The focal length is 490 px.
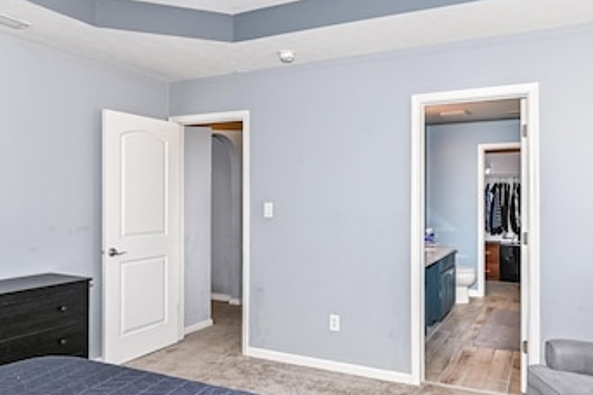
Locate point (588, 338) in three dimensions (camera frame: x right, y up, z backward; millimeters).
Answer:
(1817, -876, -2909)

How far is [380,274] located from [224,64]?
2075mm

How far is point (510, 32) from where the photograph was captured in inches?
121

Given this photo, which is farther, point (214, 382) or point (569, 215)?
point (214, 382)

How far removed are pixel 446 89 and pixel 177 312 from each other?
9.99ft

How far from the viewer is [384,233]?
3.62 m

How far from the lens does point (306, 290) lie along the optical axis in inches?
156

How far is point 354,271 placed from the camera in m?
3.75

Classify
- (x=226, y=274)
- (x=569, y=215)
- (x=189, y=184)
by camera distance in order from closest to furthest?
1. (x=569, y=215)
2. (x=189, y=184)
3. (x=226, y=274)

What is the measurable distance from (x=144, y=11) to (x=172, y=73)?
104 cm

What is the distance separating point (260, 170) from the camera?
13.7 ft

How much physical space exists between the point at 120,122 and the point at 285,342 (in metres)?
2.21

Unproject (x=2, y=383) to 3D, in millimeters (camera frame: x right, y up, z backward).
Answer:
(-1062, -680, -1911)

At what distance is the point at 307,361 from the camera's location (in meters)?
3.93

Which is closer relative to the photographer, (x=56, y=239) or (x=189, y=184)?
(x=56, y=239)

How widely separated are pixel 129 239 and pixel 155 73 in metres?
1.45

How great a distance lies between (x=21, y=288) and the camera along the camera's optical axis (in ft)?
10.2

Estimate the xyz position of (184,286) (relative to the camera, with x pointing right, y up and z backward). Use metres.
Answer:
(-1.07, -0.87, -4.94)

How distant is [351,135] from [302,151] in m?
0.43

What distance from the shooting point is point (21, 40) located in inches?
139

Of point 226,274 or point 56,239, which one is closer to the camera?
point 56,239

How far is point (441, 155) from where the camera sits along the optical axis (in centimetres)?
668

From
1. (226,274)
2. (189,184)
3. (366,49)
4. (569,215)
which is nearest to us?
(569,215)
